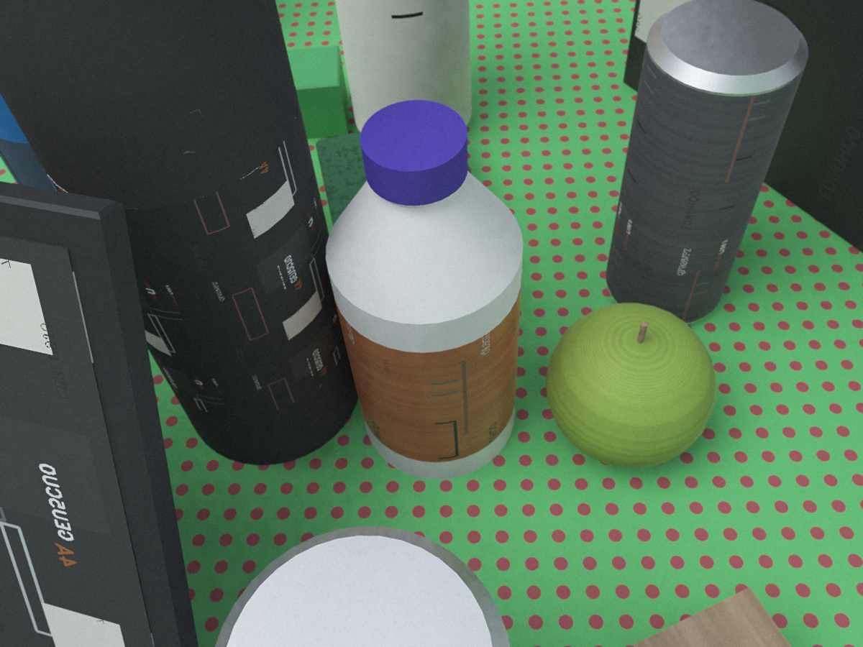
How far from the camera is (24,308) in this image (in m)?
0.183

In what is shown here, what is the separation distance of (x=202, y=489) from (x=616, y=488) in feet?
0.547

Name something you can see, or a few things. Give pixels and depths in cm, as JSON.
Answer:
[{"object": "cube", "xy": [321, 90], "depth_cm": 43.4}, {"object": "can", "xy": [700, 149], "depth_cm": 28.6}]

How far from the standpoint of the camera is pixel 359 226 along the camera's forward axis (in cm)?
24.8

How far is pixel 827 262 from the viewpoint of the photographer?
38.8cm

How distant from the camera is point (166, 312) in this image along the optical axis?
0.258 meters

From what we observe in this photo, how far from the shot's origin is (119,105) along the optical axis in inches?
7.62

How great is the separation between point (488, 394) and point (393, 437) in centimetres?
4.4

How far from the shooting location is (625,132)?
0.449 meters

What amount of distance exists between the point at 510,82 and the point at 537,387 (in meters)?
0.210

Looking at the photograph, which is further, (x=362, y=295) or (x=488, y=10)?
(x=488, y=10)

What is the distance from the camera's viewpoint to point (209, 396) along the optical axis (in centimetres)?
29.9

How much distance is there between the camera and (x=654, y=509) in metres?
0.320

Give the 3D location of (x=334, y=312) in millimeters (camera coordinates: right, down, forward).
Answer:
(-36, -4, 304)

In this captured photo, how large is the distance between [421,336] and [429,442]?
68mm

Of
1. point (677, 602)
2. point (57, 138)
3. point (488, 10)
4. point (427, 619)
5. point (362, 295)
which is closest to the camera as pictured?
point (427, 619)

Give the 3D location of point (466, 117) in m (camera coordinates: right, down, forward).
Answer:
(0.019, -0.112, 0.447)

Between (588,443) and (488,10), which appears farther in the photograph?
(488,10)
